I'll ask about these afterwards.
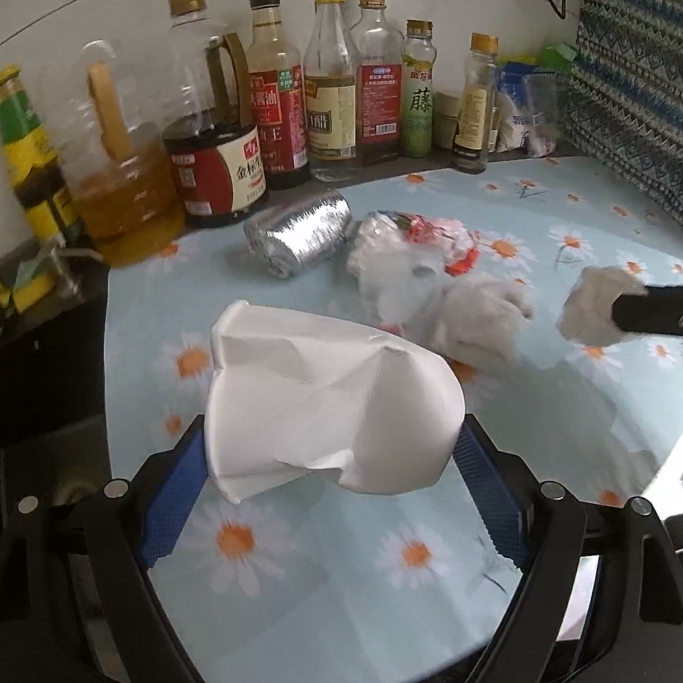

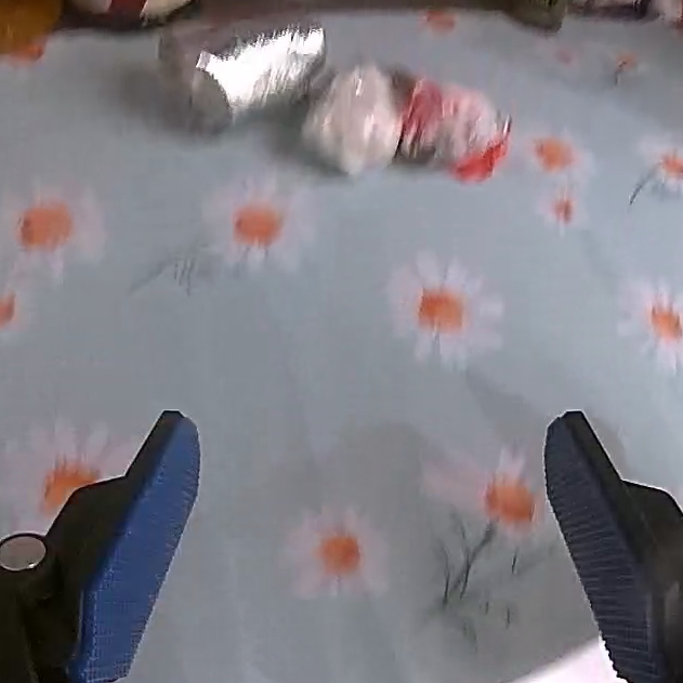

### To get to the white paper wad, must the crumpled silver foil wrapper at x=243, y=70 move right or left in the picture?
right

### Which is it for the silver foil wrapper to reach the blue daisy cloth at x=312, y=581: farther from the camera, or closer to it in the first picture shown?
closer

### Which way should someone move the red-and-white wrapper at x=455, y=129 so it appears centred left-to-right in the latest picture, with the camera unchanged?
left

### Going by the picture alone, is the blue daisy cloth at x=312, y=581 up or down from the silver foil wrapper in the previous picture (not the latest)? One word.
down

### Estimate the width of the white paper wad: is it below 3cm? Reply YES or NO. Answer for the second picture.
NO.

